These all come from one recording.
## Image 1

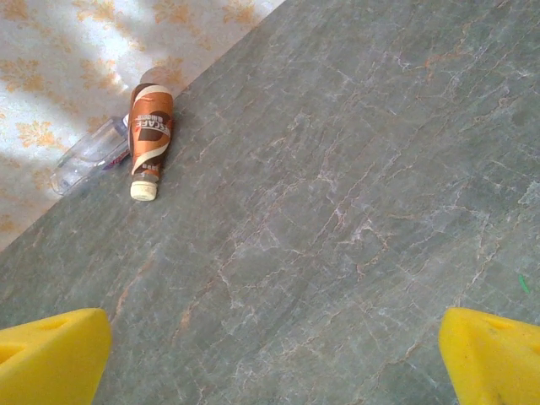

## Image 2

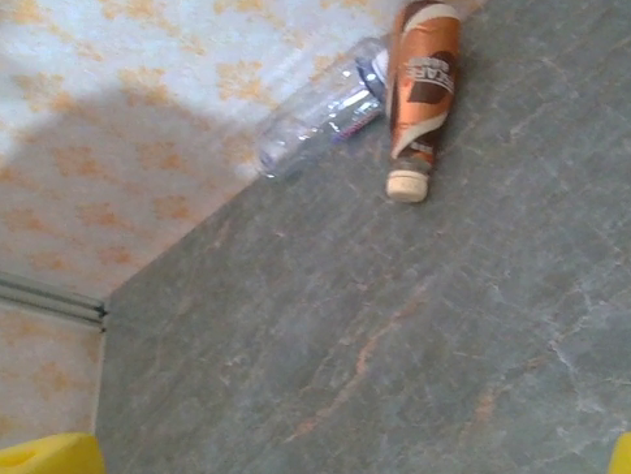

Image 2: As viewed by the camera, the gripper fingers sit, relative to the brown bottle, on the left.
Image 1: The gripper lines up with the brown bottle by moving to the left.
